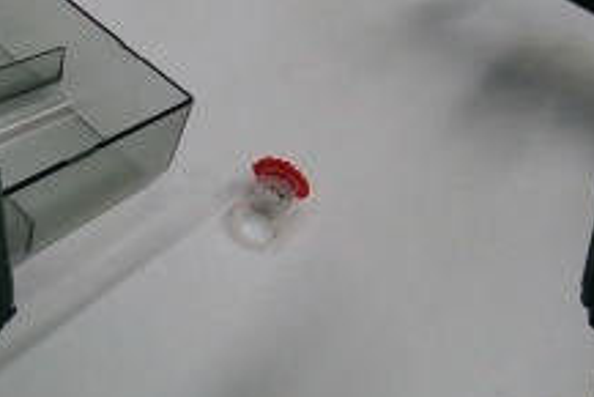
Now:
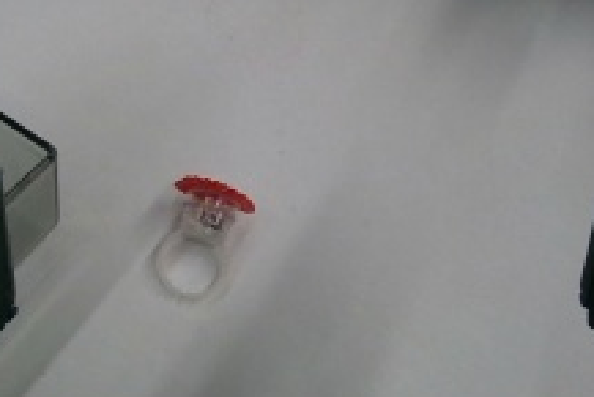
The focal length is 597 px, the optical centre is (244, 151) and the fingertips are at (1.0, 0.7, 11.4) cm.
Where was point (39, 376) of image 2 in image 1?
[129, 275]
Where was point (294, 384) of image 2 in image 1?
[326, 323]
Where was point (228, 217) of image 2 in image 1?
[290, 195]
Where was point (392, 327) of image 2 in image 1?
[405, 303]
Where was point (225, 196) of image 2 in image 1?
[291, 177]
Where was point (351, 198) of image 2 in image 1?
[380, 211]
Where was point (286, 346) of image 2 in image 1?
[322, 296]
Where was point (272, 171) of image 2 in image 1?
[322, 179]
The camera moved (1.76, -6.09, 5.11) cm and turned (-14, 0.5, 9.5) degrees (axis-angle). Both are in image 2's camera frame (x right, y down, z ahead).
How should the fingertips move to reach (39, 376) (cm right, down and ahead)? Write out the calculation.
In image 1: (129, 275)
Lens distortion: small
Without the rotation = (129, 275) rotated by (14, -0.5, -9.5) degrees = (136, 145)
Shift in y = 145 - 376 = -231 px
Pixels from centre = 145 - 151 = -6 px
Depth = (focal length × move down - pixels from centre × move ahead) / shift = (597 × (-6.09) - (-6) × 5.11) / (-231) = (-3635.73 - (-30.66)) / (-231) = -3605.07 / (-231) = 15.6 cm
Right of the camera = (x - centre x) × depth / focal length = (39 - 244) × 15.6 / 597 = -5.4 cm
Down from the camera = (y - centre y) × depth / focal length = (376 - 151) × 15.6 / 597 = 5.9 cm
From the fingertips = (right, down, depth) - fingertips = (-5.4, 5.9, 15.6) - (1.0, 0.7, 11.4) = (-6.4, 5.2, 4.2) cm
Would the fingertips close on that exact spot? no
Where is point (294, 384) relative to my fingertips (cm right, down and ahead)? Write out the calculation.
In image 1: (326, 323)
Lens distortion: small
Without the rotation = (326, 323) rotated by (14, -0.5, -9.5) degrees = (332, 158)
Shift in y = 158 - 384 = -226 px
Pixels from centre = 158 - 151 = 7 px
Depth = (focal length × move down - pixels from centre × move ahead) / shift = (597 × (-6.09) - 7 × 5.11) / (-226) = (-3635.73 - 35.77) / (-226) = -3671.5 / (-226) = 16.2 cm
Right of the camera = (x - centre x) × depth / focal length = (294 - 244) × 16.2 / 597 = 1.4 cm
Down from the camera = (y - centre y) × depth / focal length = (384 - 151) × 16.2 / 597 = 6.3 cm
From the fingertips = (right, down, depth) - fingertips = (1.4, 6.3, 16.2) - (1.0, 0.7, 11.4) = (0.4, 5.6, 4.8) cm
Would the fingertips close on that exact spot? no
